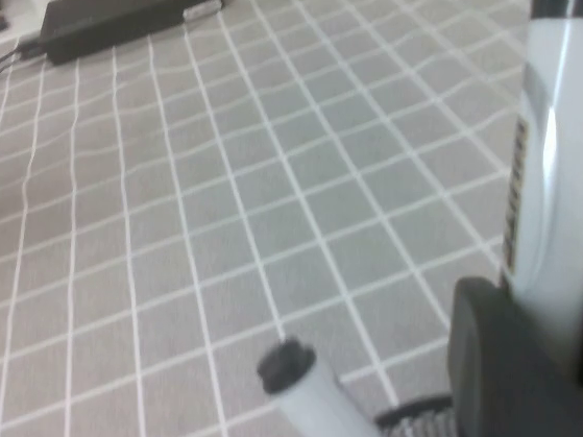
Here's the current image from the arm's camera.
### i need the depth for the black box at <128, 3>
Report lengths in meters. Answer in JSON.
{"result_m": 0.674}

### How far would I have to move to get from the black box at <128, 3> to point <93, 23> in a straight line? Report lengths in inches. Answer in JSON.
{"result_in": 1.7}

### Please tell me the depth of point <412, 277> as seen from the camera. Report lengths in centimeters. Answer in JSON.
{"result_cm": 34.6}

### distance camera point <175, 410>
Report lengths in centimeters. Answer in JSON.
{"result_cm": 32.4}

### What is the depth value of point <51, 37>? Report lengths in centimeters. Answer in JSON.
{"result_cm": 66.5}

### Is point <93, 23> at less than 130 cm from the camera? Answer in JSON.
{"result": true}

